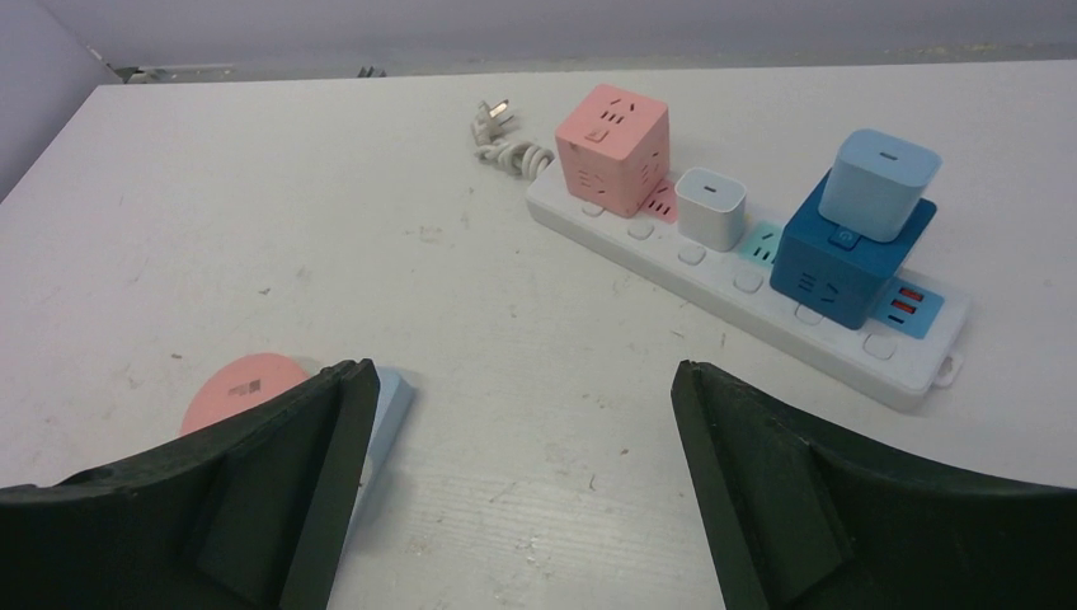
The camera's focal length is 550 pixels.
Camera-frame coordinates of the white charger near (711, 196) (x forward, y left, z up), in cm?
(35.0, -11.3, 6.8)
